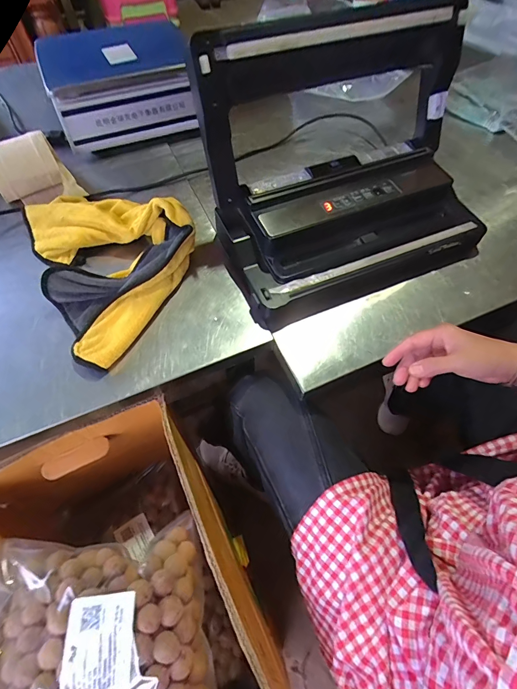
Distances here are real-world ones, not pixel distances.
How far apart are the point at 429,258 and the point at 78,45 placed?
0.722 metres

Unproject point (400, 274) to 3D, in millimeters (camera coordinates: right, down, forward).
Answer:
(216, -106, 544)

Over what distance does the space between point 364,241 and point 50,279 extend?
1.462 ft

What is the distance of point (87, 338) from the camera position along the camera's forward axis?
0.475 m

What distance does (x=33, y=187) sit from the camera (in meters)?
0.600

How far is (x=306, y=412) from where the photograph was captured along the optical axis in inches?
19.41

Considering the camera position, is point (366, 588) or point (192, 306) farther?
point (192, 306)

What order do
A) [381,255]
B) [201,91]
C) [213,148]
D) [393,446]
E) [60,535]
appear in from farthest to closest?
[393,446]
[60,535]
[381,255]
[213,148]
[201,91]

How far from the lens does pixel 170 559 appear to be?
40.2cm

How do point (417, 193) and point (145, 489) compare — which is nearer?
point (417, 193)

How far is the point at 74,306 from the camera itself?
506 mm

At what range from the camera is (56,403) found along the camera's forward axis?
453mm

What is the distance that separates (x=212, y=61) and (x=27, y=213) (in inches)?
14.54

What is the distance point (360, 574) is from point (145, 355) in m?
0.357

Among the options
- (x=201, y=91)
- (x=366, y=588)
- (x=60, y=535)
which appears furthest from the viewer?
(x=60, y=535)

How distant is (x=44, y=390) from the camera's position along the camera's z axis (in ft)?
1.512

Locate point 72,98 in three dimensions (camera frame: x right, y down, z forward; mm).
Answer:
(-322, -426, 620)

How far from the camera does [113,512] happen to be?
67.7 cm

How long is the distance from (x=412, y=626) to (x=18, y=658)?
37.3cm

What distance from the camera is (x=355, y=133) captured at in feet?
2.459

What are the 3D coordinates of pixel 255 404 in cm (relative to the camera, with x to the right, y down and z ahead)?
(-0.3, 8.5, 51.0)

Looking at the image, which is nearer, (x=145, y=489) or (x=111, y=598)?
(x=111, y=598)

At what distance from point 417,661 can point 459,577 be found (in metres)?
0.099
